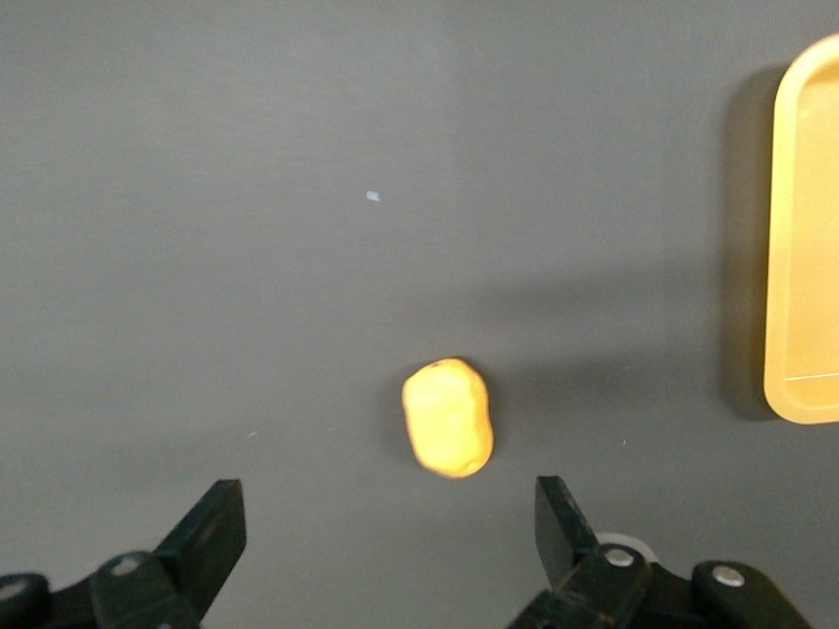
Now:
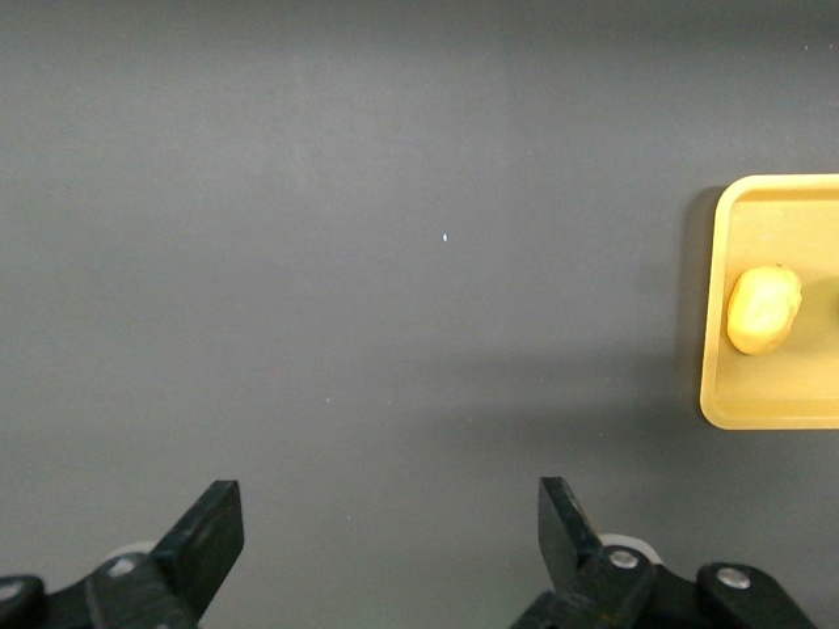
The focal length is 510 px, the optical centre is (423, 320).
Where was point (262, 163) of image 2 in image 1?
[101, 120]
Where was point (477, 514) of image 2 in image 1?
[470, 555]
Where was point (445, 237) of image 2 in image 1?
[374, 196]
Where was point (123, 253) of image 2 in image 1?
out of view
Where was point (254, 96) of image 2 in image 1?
[66, 19]
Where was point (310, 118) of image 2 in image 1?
[152, 44]
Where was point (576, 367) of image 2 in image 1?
[581, 355]
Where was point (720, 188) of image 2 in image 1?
[779, 67]
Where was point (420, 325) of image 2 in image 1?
[357, 322]
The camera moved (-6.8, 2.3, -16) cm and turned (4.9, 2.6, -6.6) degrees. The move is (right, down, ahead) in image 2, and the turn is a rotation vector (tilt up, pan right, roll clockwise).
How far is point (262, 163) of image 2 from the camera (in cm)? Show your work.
In image 1: (101, 120)
Lens distortion: small
Corrected for the turn = (101, 120) rotated by (-4.9, -2.6, 6.6) degrees = (102, 127)
Disparity in x = 102 - 262 = -160 px
Pixels from centre = 102 - 423 = -321 px
Depth = (focal length * move right - pixels from centre * move ahead) / disparity = (510 * (-6.8) - (-321) * (-16)) / (-160) = (-3468 - 5136) / (-160) = -8604 / (-160) = 53.8 cm
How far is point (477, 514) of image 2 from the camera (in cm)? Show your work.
In image 1: (470, 555)
Lens distortion: small
Corrected for the turn = (470, 555) rotated by (-4.9, -2.6, 6.6) degrees = (417, 612)
Disparity in y = 612 - 514 = 98 px
Pixels from centre = 612 - 320 = 292 px
Depth = (focal length * move down - pixels from centre * move ahead) / disparity = (510 * 2.3 - 292 * (-16)) / 98 = (1173 - (-4672)) / 98 = 5845 / 98 = 59.6 cm
